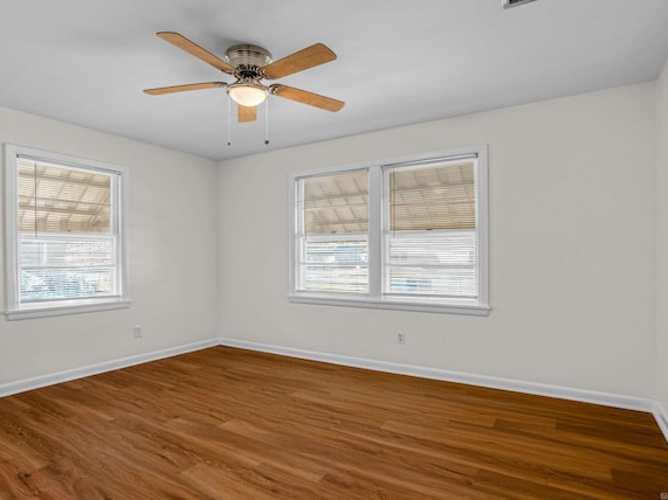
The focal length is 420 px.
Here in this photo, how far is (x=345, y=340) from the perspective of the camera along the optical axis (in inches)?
180

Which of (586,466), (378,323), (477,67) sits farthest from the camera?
(378,323)

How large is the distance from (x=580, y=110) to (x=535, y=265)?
1299mm

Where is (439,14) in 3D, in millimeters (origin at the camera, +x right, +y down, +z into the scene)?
(571, -1282, 2296)

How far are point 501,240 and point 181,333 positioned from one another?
3802 millimetres

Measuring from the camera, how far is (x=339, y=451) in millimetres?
2559

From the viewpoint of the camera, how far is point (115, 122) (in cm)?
398

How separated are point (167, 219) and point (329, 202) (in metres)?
1.96

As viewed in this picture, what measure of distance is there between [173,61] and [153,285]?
2860mm

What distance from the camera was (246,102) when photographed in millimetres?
2700

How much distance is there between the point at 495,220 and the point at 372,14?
7.18ft

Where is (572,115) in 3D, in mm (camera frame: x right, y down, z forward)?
(1932, -1095, 3450)

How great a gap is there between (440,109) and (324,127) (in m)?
1.16

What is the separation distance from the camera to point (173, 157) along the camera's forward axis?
16.6ft

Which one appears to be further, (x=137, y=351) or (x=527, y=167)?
(x=137, y=351)

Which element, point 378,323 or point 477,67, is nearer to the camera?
point 477,67

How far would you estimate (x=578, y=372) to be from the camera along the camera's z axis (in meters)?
3.43

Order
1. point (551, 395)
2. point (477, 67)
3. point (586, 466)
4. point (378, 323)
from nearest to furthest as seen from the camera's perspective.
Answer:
point (586, 466) → point (477, 67) → point (551, 395) → point (378, 323)

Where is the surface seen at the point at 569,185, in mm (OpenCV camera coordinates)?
(1910, -528, 3461)

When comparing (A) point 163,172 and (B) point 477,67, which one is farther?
(A) point 163,172

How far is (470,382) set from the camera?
12.7 feet

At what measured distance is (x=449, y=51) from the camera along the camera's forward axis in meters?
2.70

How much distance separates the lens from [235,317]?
17.9 ft
